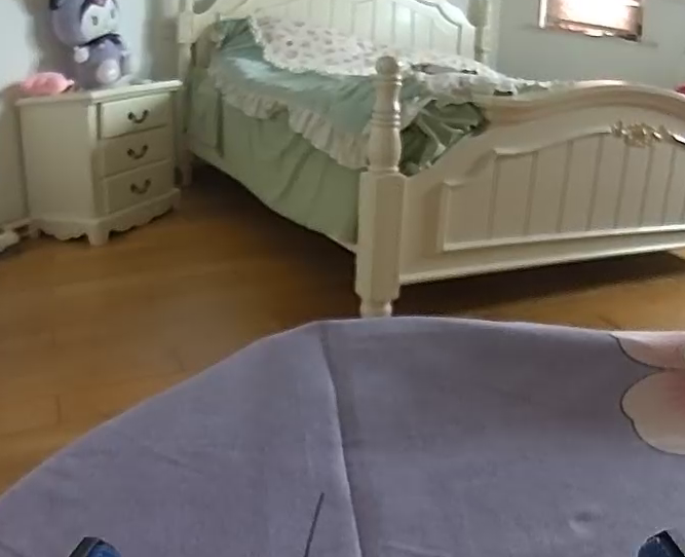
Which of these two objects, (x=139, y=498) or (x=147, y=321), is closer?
(x=139, y=498)

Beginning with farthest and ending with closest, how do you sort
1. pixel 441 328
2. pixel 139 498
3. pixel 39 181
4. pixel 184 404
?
pixel 39 181
pixel 441 328
pixel 184 404
pixel 139 498

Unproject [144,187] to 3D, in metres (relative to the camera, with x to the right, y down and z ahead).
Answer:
(-0.839, -0.402, 2.598)

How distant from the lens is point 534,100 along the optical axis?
159.5cm

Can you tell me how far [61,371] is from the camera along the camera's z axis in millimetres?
1469

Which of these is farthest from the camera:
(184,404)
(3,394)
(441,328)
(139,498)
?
(3,394)

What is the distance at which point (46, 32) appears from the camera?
2373 millimetres

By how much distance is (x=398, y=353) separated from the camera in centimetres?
34.5

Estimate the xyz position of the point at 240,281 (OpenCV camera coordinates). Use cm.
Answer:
(-32.4, 0.5, 201.8)

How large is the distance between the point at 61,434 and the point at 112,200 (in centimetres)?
142.3

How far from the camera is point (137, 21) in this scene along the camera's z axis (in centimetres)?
289.8

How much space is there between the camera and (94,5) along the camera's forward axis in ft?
7.876

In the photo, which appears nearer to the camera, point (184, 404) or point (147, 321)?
point (184, 404)

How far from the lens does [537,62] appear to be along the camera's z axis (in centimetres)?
382.2

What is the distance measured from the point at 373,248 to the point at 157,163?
1.494 meters

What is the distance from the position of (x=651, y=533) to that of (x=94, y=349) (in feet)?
5.097

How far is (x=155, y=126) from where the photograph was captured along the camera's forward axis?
2.604 m

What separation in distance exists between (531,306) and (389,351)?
62.75 inches

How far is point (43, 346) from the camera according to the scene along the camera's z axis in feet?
5.219

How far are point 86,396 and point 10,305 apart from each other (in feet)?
2.300

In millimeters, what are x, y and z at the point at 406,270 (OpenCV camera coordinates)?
(161, -21, 1609)

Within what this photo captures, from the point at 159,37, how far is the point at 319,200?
1843mm

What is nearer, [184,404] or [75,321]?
[184,404]
